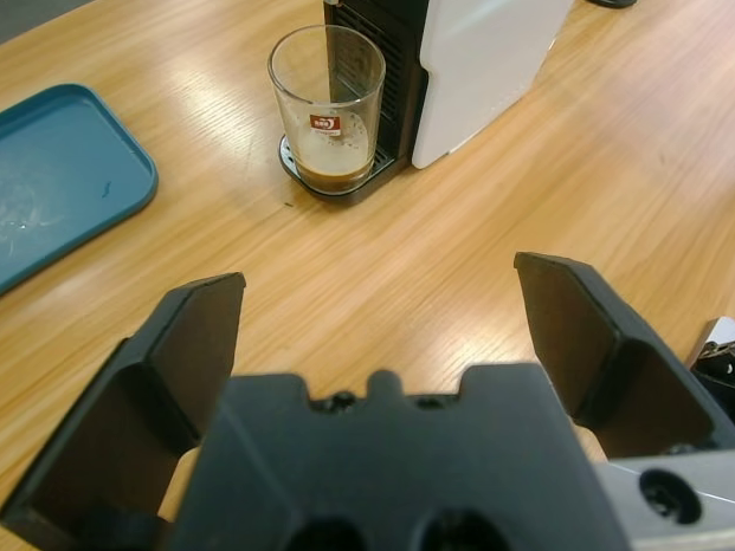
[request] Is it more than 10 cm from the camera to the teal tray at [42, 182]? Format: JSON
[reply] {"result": true}
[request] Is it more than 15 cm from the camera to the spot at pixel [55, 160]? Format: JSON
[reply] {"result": true}
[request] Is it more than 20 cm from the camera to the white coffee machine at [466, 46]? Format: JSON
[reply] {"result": true}
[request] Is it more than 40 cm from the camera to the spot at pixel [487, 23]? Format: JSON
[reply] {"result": false}
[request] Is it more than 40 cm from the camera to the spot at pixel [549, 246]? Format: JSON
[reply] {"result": false}
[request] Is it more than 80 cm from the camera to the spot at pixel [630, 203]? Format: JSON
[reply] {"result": false}
